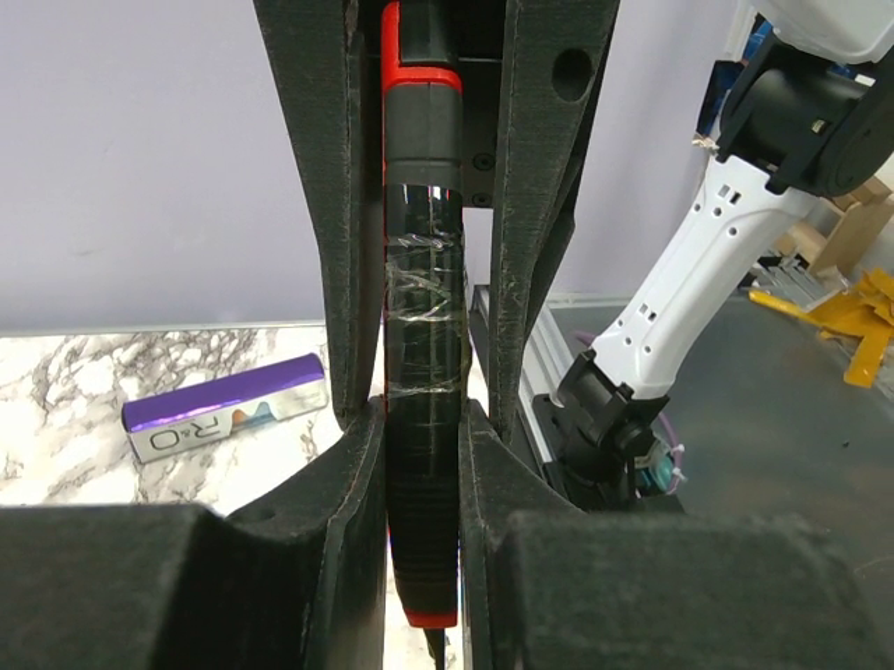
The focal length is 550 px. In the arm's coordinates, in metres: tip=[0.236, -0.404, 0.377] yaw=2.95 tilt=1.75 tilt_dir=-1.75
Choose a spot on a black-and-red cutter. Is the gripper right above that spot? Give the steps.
Black-and-red cutter: pixel (421, 348)
Spot straight below the gripper: (427, 410)
Error right in the picture ≈ -0.002 m
Error up in the picture ≈ -0.015 m (measured in the arm's xy plane; from this camera angle, the point appears above the landing spot)
Picture right, in the arm's axes = (cos(yaw), sin(yaw)) = (cos(2.95), sin(2.95)) = (-0.982, 0.190)
Picture up, in the arm's axes = (-sin(yaw), cos(yaw)) = (-0.190, -0.982)
Move = error right * picture right + error up * picture up = -0.002 * (-0.982, 0.190) + (-0.015) * (-0.190, -0.982) = (0.005, 0.014) m
New position = tip + move = (0.236, -0.404) + (0.005, 0.014) = (0.241, -0.390) m
Distance to move = sqrt(0.005^2 + 0.014^2) = 0.015 m
Lined up (within 0.02 m)? 0.015 < 0.02, so yes
